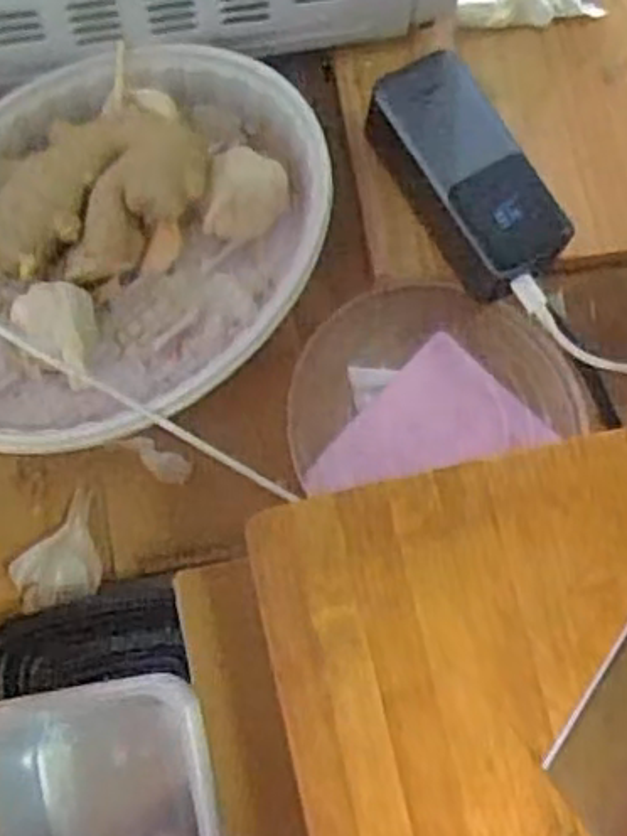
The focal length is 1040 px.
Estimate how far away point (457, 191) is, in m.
0.55
